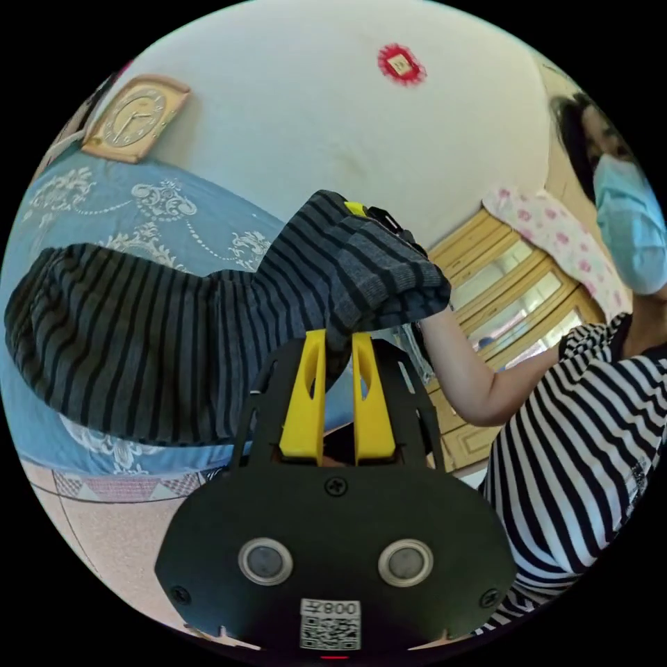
Is the spot at [429, 187] or the spot at [458, 204] the nearer one? Answer in a sentence. The nearer one is the spot at [429, 187].
In this image, which is closer: the spot at [364, 194] or the spot at [506, 347]? Answer in a sentence. The spot at [364, 194] is the nearer one.
What is the distance between the camera and the spot at [440, 187]? Answer in a sentence. I'd say 91.1 centimeters.
Would you say the spot at [469, 208] lies more than 50 centimeters from where the camera is? (yes/no) Yes
For this image, determine the depth of the spot at [249, 229]. Tell me briefly. Roughly 55.1 centimeters from the viewpoint.
What is the Euclidean distance between the spot at [249, 229] and the spot at [429, 187]? Answer in a sentence. It's about 109.2 centimeters.
